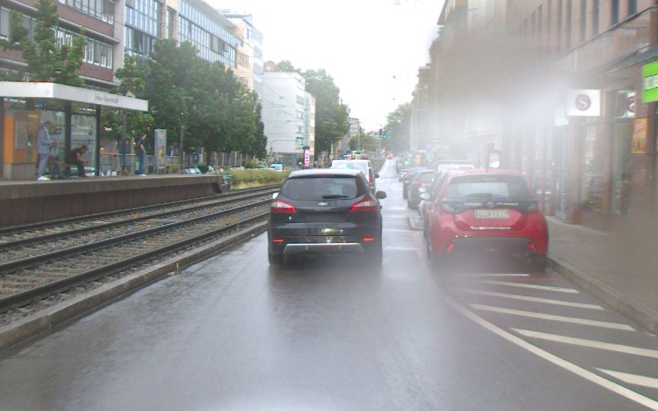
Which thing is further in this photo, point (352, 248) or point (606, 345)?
point (352, 248)

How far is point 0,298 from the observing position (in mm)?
12783

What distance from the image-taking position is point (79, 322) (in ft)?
32.6

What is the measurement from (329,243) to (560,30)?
16725mm

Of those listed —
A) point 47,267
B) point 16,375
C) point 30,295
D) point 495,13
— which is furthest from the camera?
point 495,13

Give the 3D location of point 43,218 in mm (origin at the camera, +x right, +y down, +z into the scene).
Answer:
(-8228, 340, 28459)

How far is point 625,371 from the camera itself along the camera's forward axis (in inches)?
290

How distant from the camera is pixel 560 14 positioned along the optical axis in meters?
28.2

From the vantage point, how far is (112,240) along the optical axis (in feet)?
71.9

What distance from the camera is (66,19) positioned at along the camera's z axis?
64.2 m

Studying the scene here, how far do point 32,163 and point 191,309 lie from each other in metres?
21.8

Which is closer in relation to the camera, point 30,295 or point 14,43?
point 30,295

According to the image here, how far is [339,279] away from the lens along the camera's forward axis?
14.0 metres

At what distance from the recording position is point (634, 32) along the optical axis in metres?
18.8

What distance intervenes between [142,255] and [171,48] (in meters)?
59.9

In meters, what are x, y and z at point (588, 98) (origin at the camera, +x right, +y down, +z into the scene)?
(5.95, -2.34, 21.61)

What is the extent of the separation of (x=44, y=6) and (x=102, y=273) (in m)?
40.6

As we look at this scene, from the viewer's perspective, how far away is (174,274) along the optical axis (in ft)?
46.8

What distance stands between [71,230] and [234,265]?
12.7 metres

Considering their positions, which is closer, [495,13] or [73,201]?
[73,201]

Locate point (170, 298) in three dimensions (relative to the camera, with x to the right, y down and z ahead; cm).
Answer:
(-190, 106, 1174)

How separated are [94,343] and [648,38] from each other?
12883 mm

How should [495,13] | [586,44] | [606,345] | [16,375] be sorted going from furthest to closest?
[495,13] → [586,44] → [606,345] → [16,375]
